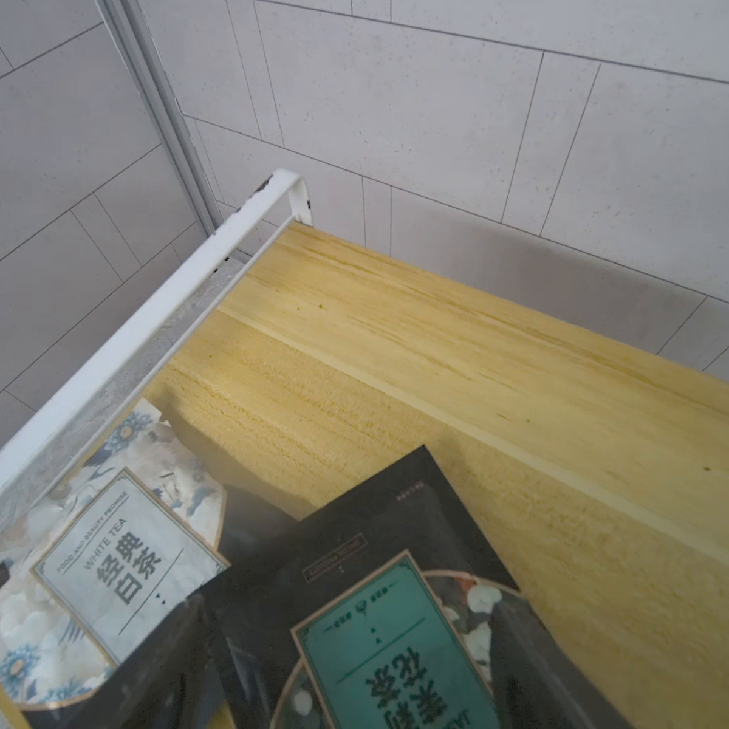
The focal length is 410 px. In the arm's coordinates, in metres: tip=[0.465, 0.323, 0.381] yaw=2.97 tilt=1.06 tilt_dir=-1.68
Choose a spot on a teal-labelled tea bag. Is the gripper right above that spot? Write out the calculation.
Teal-labelled tea bag: at (386, 644)
Spot straight below the gripper: (352, 626)
Gap right in the image ≈ 0.008 m
Gap up in the image ≈ -0.005 m
Image right, in the arm's axes = (cos(yaw), sin(yaw)) = (cos(2.97), sin(2.97)) = (-0.985, 0.171)
Image up, in the arm's axes = (-sin(yaw), cos(yaw)) = (-0.171, -0.985)
Move = gap right × image right + gap up × image up = 0.008 × (-0.985, 0.171) + (-0.005) × (-0.171, -0.985) = (-0.007, 0.006) m
New position = tip + move = (0.465, 0.323) + (-0.007, 0.006) = (0.458, 0.329) m
Distance to move = √((-0.007)² + 0.006²) = 0.009 m
Lined up (within 0.02 m)? 0.009 < 0.02, so yes
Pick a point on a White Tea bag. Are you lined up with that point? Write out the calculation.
White Tea bag: at (120, 567)
Spot straight below the gripper: (352, 626)
Gap right in the image ≈ -0.069 m
Gap up in the image ≈ 0.014 m
Image right, in the arm's axes = (cos(yaw), sin(yaw)) = (cos(2.97), sin(2.97)) = (-0.985, 0.171)
Image up, in the arm's axes = (-sin(yaw), cos(yaw)) = (-0.171, -0.985)
Move = gap right × image right + gap up × image up = -0.069 × (-0.985, 0.171) + 0.014 × (-0.171, -0.985) = (0.066, -0.026) m
New position = tip + move = (0.465, 0.323) + (0.066, -0.026) = (0.531, 0.297) m
Distance to move = √(0.066² + (-0.026)²) = 0.071 m
Lined up (within 0.02 m)? 0.071 ≥ 0.02, so no
